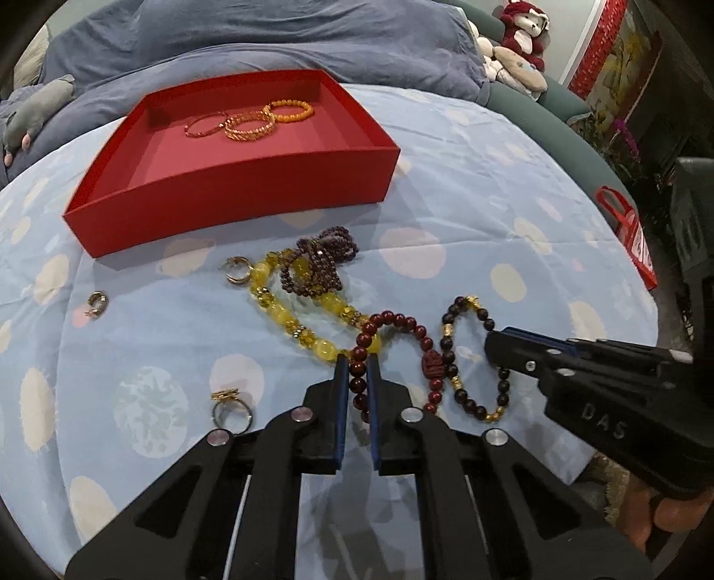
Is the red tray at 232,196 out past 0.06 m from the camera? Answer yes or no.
yes
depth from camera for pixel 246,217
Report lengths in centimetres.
17.4 cm
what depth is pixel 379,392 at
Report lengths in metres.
0.091 m
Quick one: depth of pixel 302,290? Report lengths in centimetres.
15.1 cm
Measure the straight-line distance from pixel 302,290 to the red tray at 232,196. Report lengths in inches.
3.0 in
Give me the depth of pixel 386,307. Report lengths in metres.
0.161 m
